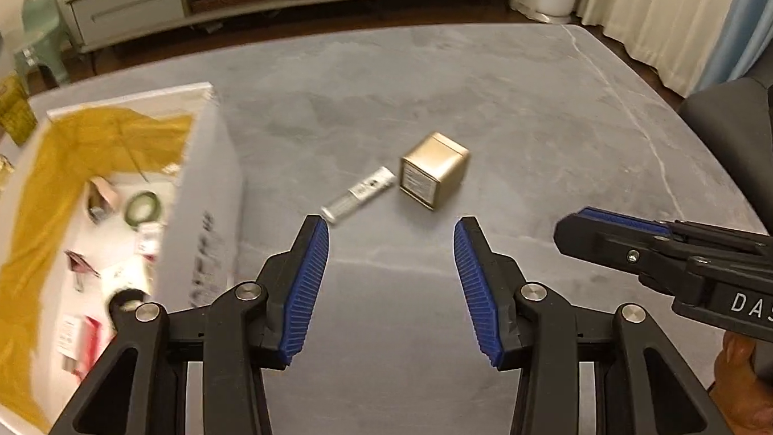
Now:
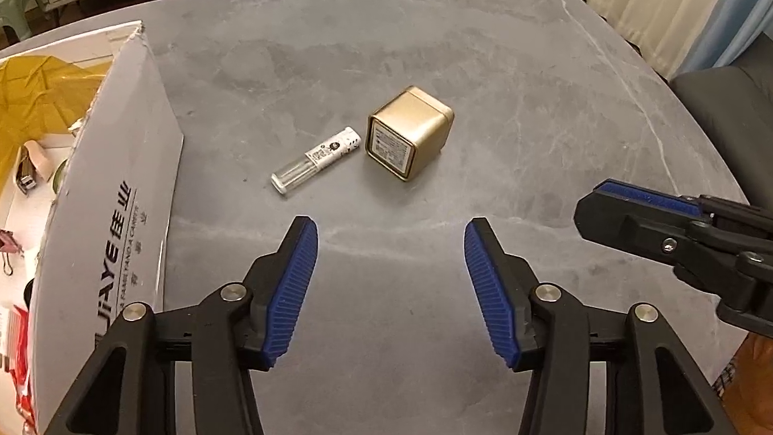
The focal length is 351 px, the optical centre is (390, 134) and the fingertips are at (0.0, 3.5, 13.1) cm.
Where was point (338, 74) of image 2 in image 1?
[373, 121]
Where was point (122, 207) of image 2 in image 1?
[207, 232]
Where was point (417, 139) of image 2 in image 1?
[440, 175]
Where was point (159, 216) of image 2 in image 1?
[230, 241]
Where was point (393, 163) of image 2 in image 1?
[422, 196]
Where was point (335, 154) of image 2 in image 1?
[374, 189]
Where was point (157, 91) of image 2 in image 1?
[226, 142]
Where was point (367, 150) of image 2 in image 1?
[400, 186]
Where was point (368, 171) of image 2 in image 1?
[402, 203]
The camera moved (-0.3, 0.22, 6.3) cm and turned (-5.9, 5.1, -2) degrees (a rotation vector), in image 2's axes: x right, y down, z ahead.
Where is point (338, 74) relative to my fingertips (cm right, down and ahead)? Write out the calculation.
Match in image 1: (373, 121)
Lens distortion: too large to triangulate
Depth by eye ~ 35.8 cm
Right of the camera ~ -5.4 cm
Down from the camera ~ -6.3 cm
From the fingertips = (right, down, depth) - fingertips = (-5.4, -6.3, 35.8) - (0.0, 3.5, 13.1) = (-5.4, -9.8, 22.7) cm
Between the fingers? no
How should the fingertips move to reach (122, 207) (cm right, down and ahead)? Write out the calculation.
Match in image 1: (207, 232)
Lens distortion: too large to triangulate
Depth by eye ~ 15.2 cm
Right of the camera ~ -15.1 cm
Down from the camera ~ 4.1 cm
From the fingertips = (right, down, depth) - fingertips = (-15.1, 4.1, 15.2) - (0.0, 3.5, 13.1) = (-15.1, 0.6, 2.1) cm
Between the fingers? no
